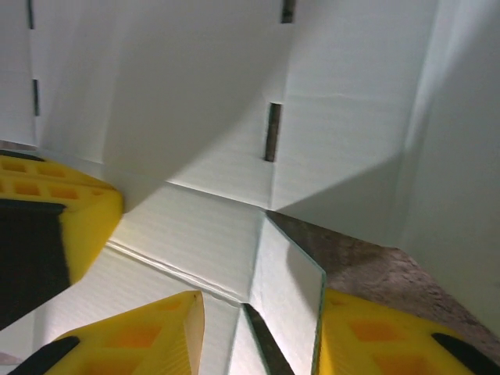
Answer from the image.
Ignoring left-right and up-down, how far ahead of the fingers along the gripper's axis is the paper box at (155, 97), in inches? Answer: 2.7 inches in the pointing direction.
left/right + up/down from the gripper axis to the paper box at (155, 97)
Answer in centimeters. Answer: Shift 4.3 centimeters to the left and 5.1 centimeters up.
